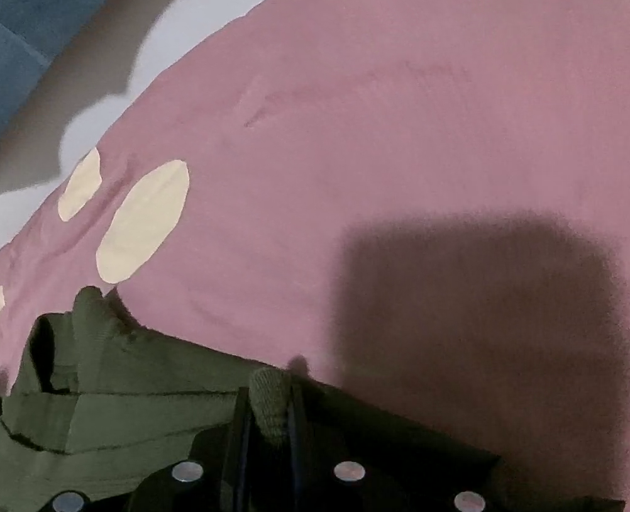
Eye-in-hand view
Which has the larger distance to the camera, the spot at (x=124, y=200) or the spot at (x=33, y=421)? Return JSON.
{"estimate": "spot at (x=124, y=200)"}
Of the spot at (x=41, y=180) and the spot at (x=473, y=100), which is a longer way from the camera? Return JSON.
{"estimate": "spot at (x=41, y=180)"}
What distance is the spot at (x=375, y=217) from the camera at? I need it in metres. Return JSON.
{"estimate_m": 0.140}
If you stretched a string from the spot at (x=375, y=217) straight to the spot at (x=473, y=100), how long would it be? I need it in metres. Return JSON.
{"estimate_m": 0.065}
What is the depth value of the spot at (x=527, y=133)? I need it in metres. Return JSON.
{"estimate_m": 0.120}
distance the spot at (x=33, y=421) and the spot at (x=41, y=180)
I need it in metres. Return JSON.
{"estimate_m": 0.689}
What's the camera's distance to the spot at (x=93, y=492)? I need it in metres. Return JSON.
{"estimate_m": 0.134}
